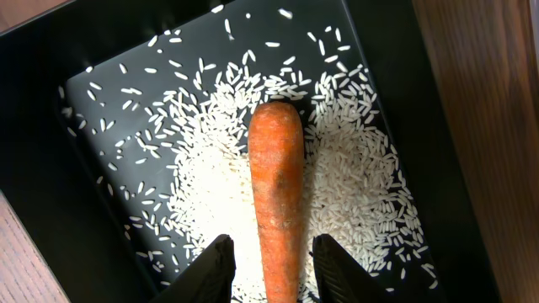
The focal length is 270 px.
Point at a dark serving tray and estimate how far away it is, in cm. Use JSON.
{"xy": [88, 30], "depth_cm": 12.3}
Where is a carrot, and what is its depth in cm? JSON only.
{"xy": [275, 134], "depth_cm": 12.3}
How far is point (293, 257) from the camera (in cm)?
14.3
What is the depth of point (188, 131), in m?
0.152
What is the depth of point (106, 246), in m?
0.153
